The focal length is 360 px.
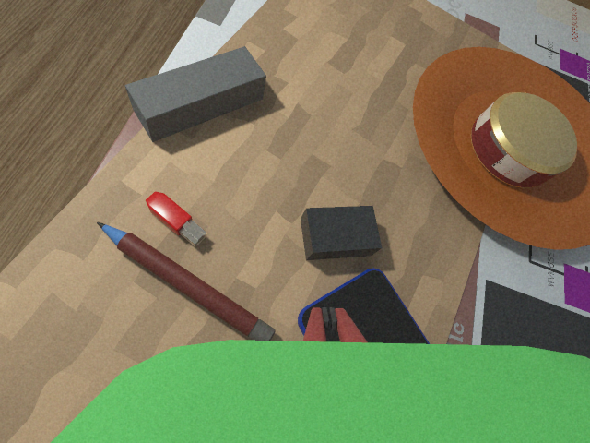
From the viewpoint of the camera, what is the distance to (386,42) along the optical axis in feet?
1.216

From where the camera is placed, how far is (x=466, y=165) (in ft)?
1.062

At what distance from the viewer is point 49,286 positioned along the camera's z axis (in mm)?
227

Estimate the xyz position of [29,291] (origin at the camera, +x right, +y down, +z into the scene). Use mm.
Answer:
(-167, 44, 223)

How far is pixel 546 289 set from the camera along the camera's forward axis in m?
0.299

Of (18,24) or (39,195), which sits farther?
(18,24)

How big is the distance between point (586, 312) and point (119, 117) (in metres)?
1.097

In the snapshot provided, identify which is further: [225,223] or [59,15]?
[59,15]

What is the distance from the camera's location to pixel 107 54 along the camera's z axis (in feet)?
3.552

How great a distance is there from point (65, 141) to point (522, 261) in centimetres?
106.9

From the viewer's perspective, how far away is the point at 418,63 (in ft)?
1.209

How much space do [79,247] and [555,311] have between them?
0.367 metres

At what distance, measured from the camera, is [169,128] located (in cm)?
27.4

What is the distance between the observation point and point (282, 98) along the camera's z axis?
31.8 cm

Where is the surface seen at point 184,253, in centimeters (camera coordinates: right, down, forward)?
(-7.8, 2.2, 25.1)

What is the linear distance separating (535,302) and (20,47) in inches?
53.75

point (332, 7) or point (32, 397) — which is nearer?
point (32, 397)
